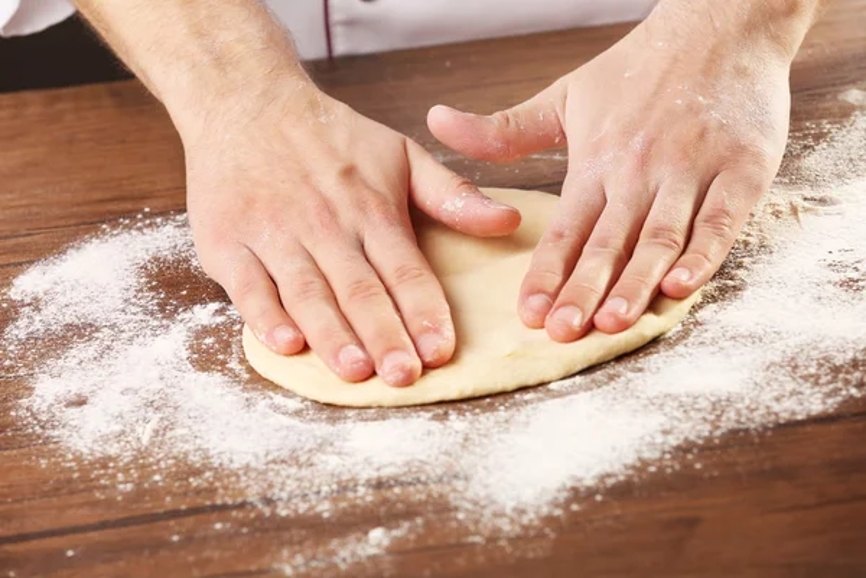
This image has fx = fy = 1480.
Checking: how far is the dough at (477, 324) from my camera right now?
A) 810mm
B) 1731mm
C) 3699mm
A
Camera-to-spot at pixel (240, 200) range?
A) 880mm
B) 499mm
A
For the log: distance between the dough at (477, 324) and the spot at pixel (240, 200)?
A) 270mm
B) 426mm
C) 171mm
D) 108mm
C
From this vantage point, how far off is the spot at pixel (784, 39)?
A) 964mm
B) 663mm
A
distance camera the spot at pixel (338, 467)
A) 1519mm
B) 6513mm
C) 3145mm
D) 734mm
D
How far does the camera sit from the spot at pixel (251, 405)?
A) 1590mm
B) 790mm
B
